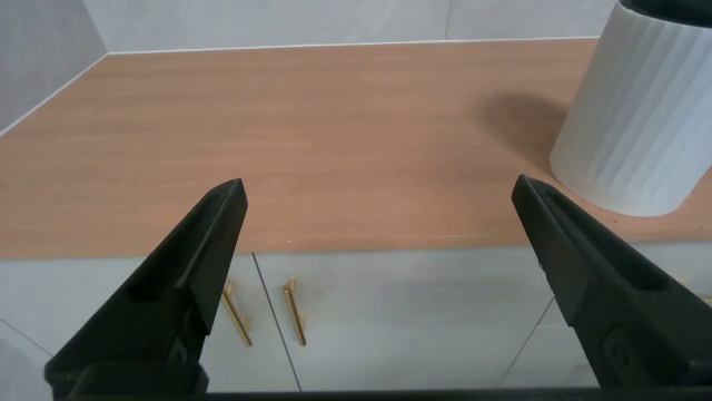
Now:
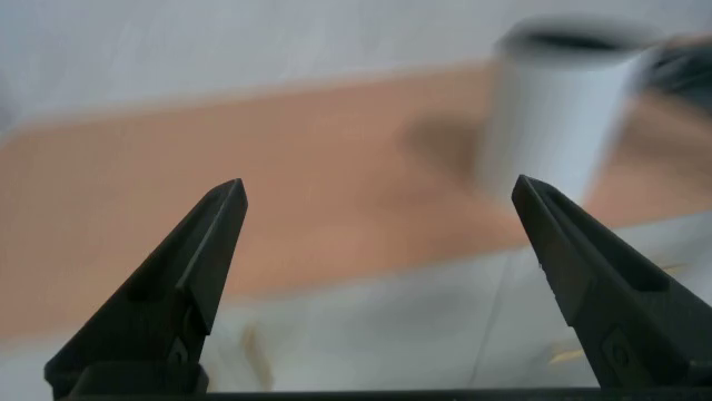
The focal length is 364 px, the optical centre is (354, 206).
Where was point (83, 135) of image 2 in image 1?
[160, 71]
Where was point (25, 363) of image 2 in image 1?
[89, 272]
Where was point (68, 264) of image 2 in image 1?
[133, 189]
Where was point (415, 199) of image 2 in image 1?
[482, 176]
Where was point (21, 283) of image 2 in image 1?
[92, 199]
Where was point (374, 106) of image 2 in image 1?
[448, 74]
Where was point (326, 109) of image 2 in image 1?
[397, 72]
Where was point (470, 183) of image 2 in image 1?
[545, 167]
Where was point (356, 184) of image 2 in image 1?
[420, 151]
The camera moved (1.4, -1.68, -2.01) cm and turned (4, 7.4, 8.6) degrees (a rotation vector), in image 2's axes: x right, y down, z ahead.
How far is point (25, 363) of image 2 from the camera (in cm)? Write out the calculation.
In image 1: (89, 272)
Lens distortion: small
Corrected for the turn = (89, 272) rotated by (-4, -7.4, -8.6) degrees = (20, 356)
Disparity in y = 356 - 363 = -7 px, too small to triangulate
Depth ≈ 39.5 cm
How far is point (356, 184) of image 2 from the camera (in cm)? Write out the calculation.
In image 1: (420, 151)
Lens distortion: small
Corrected for the turn = (420, 151) rotated by (-4, -7.4, -8.6) degrees = (365, 172)
Disparity in y = 172 - 184 = -12 px
Pixels from centre = 172 - 206 = -34 px
Depth = (focal length · move down - pixels from centre · move ahead) / disparity = (364 · (-1.68) - (-34) · (-2.01)) / (-12) = (-611.52 - 68.34) / (-12) = -679.86 / (-12) = 56.7 cm
